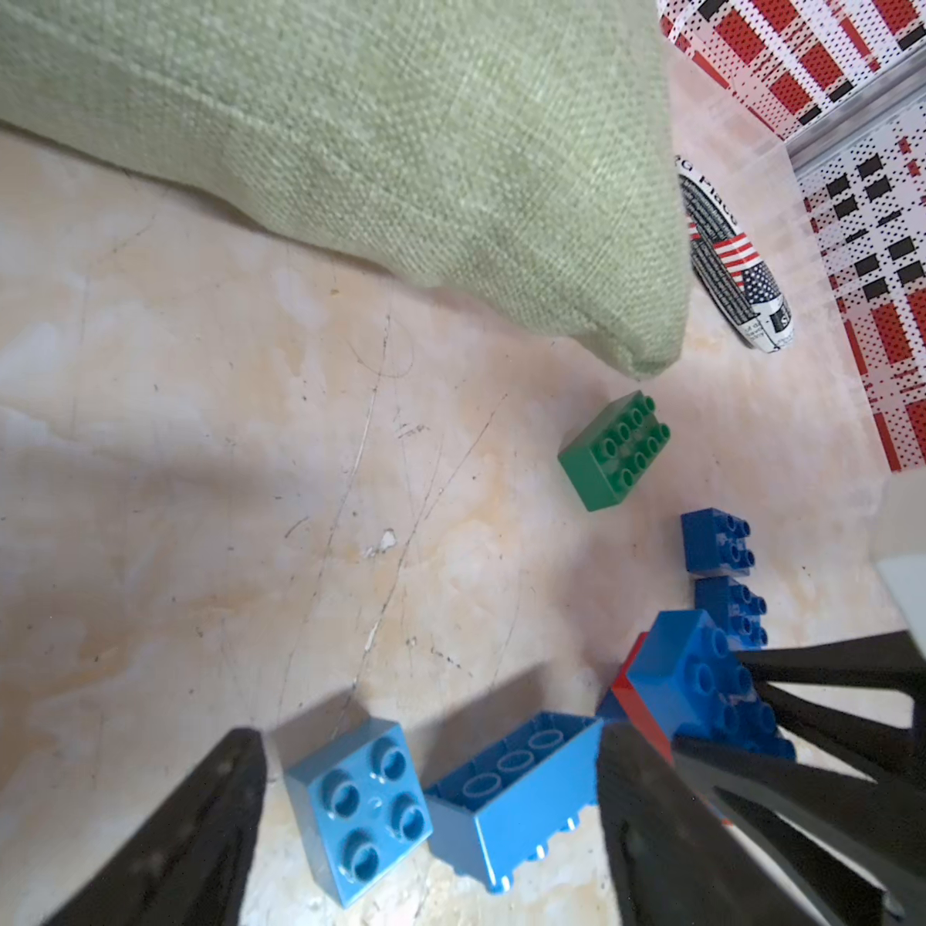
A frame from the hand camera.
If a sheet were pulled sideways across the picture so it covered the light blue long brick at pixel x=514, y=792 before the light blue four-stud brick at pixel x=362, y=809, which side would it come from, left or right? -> Right.
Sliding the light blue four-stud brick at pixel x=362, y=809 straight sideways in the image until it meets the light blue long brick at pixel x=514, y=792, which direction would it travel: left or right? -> Right.
